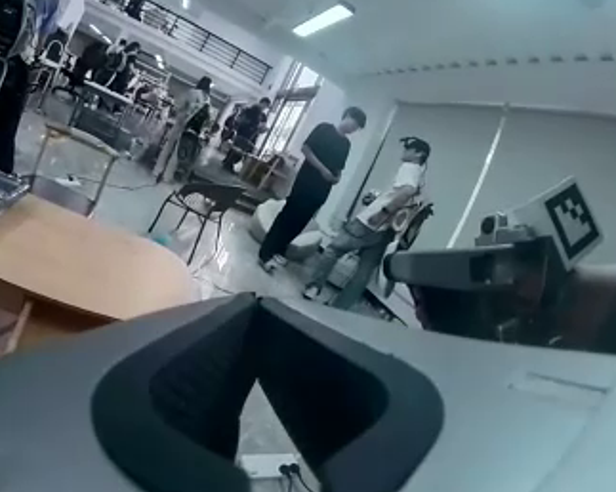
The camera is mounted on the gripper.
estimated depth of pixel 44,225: 0.730m
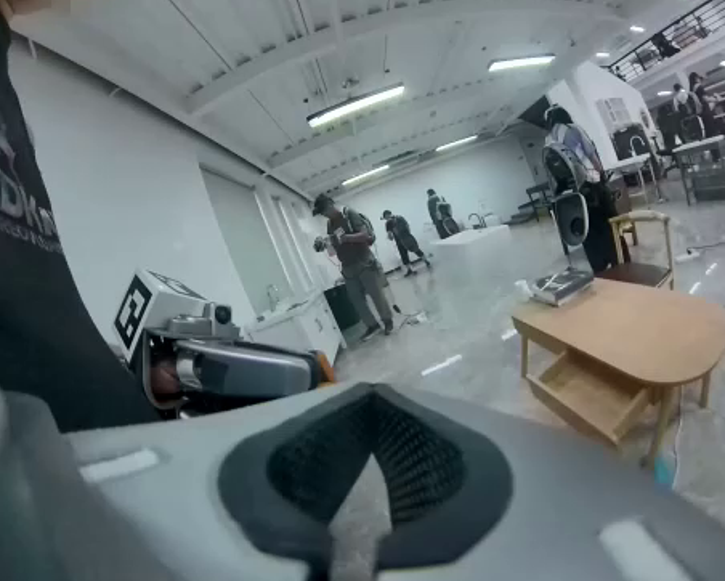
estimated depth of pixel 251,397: 0.154m
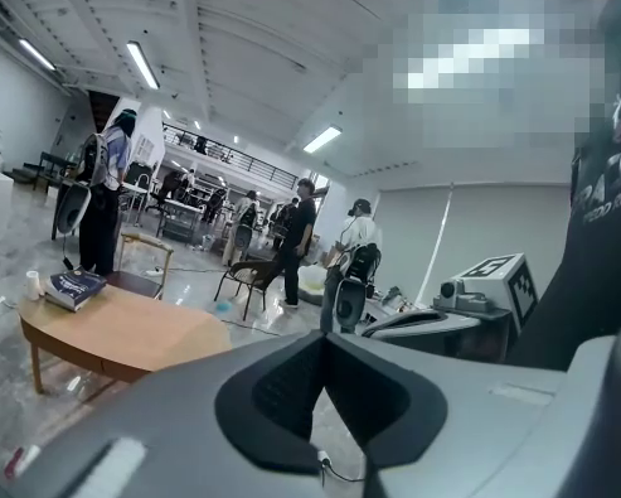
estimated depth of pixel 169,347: 0.638m
